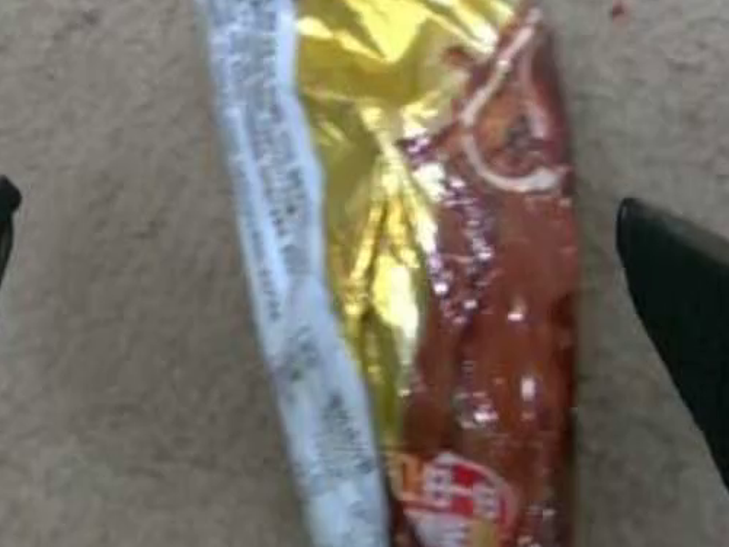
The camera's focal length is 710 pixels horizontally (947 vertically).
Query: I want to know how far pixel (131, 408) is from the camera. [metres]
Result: 0.140
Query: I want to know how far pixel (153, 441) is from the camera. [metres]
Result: 0.138
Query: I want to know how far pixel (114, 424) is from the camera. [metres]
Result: 0.140
